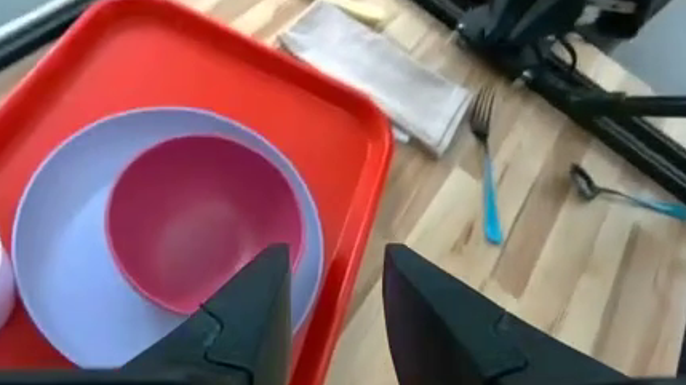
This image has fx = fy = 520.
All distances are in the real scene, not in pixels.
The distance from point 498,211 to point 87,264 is 439 mm.
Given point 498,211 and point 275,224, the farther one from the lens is point 498,211.
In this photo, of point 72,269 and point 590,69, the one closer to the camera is point 72,269.
